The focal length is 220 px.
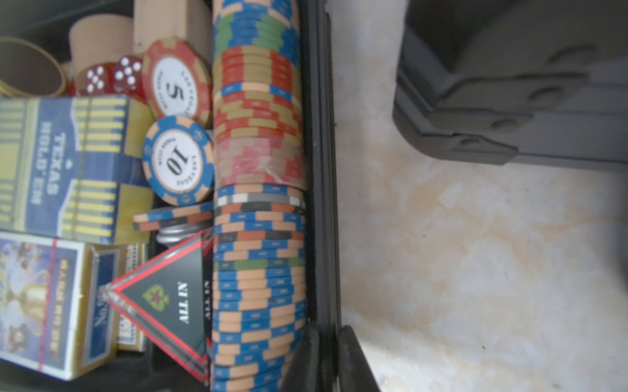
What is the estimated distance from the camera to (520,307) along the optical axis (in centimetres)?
9.3

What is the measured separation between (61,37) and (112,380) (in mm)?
182

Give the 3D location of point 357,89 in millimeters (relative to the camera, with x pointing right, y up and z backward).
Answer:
(20, 56, -115)

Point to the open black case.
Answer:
(323,169)

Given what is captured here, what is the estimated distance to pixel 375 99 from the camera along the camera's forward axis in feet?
0.369

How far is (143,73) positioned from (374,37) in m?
0.114

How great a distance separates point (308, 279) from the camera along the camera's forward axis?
0.093 m

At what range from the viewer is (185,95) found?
0.323ft

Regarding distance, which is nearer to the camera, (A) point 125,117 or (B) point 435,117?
(B) point 435,117

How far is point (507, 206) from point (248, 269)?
111mm

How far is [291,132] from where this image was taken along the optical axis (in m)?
0.088

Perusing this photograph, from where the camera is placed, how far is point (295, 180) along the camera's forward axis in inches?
3.42

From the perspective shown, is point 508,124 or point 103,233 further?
point 103,233

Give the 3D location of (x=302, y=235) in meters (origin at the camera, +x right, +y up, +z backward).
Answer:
(-0.007, -0.012, -0.089)

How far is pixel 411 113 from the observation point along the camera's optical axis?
0.079m

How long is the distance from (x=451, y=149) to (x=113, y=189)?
145mm

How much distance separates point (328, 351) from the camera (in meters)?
0.078

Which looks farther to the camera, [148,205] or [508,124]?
[148,205]
